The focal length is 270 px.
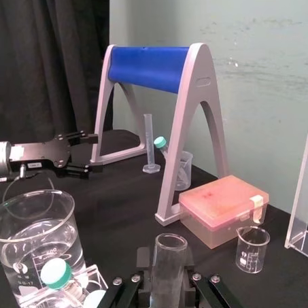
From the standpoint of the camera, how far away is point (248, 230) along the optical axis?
0.36 metres

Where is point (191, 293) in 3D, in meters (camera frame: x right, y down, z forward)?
(0.020, 0.076, 0.143)

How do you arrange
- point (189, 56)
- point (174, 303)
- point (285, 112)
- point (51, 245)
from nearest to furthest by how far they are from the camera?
point (174, 303)
point (51, 245)
point (189, 56)
point (285, 112)

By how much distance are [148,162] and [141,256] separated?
1.561ft

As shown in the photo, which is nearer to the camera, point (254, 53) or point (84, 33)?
point (254, 53)

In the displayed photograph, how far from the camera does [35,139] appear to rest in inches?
48.22

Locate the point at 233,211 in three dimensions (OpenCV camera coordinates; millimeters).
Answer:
(114, 83, 383)

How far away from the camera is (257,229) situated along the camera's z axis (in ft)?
1.16

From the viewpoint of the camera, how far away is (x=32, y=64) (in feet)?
3.53

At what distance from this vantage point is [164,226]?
43.8 cm

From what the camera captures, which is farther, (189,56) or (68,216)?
(189,56)

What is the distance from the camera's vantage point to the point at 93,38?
0.94 m

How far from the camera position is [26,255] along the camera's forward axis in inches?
10.17

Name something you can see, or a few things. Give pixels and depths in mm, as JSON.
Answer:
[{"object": "test tube", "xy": [169, 262], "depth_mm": 148}]

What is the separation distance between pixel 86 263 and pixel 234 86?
2.172 ft

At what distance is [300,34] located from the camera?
61.5 centimetres

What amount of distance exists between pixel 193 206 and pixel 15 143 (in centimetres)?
107.8

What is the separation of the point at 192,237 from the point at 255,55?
0.55 m
